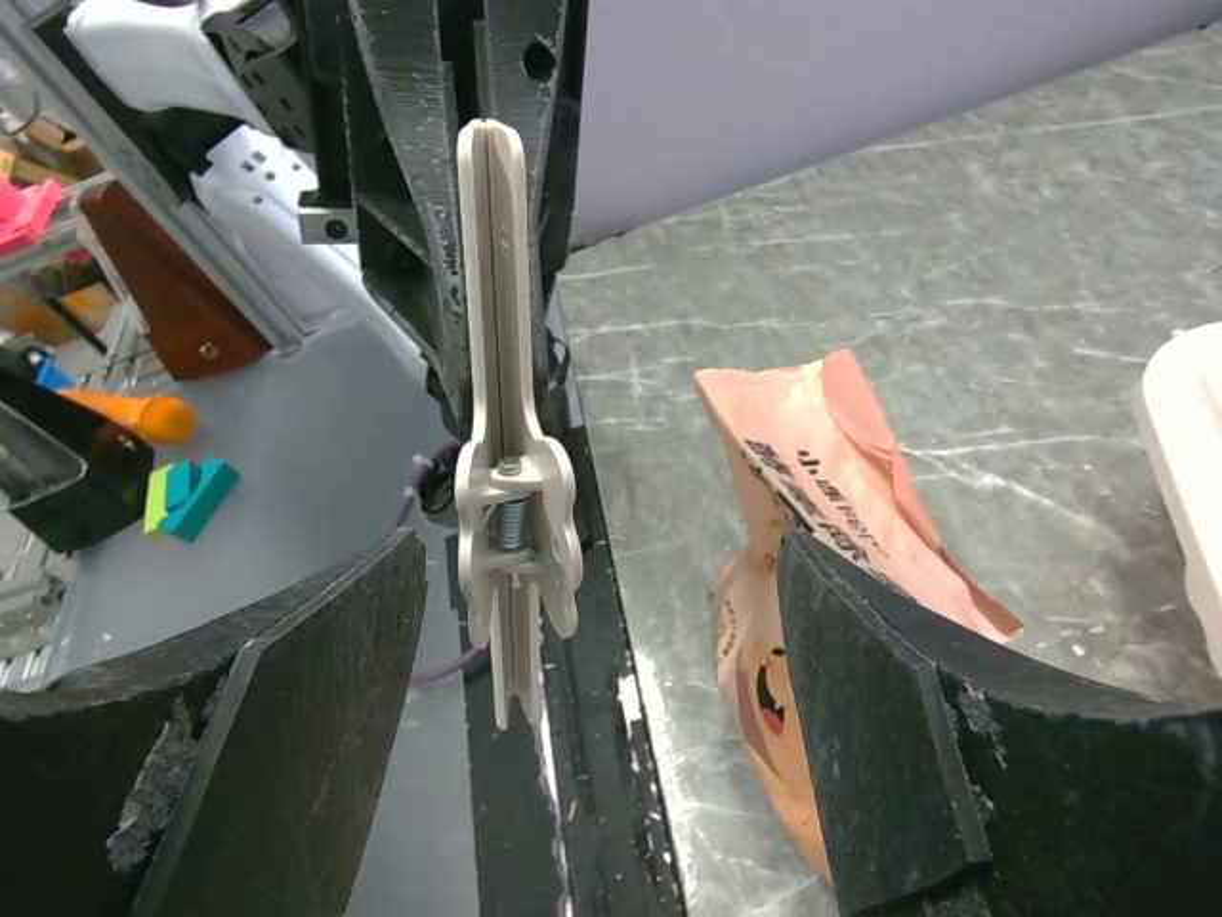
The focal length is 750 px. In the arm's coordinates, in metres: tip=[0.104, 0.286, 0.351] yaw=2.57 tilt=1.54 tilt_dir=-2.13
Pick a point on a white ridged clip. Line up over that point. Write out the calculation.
White ridged clip: at (516, 472)
Where the gripper would land: (791, 859)
Error right in the picture ≈ -0.008 m
Error up in the picture ≈ 0.003 m
Picture right, in the arm's axes = (cos(yaw), sin(yaw)) = (cos(2.57), sin(2.57)) = (-0.841, 0.541)
Picture up, in the arm's axes = (-sin(yaw), cos(yaw)) = (-0.541, -0.841)
Move = error right × picture right + error up × picture up = -0.008 × (-0.841, 0.541) + 0.003 × (-0.541, -0.841) = (0.005, -0.007) m
New position = tip + move = (0.104, 0.286) + (0.005, -0.007) = (0.109, 0.279) m
Distance to move = √(0.005² + (-0.007)²) = 0.009 m
Lined up to begin with (within 0.02 m)? 0.009 < 0.02, so yes
